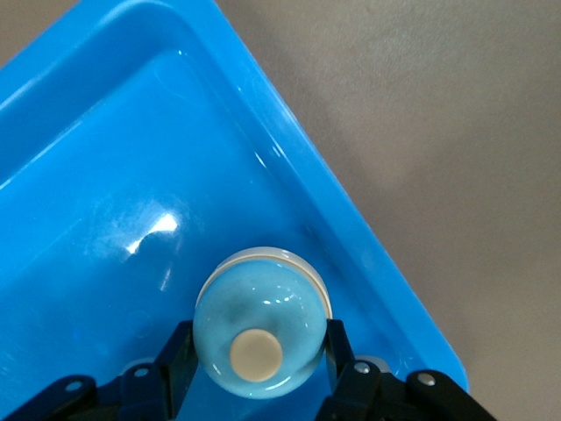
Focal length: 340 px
farther from camera (the bell vs the tray): the tray
object width the bell: 0.054 m
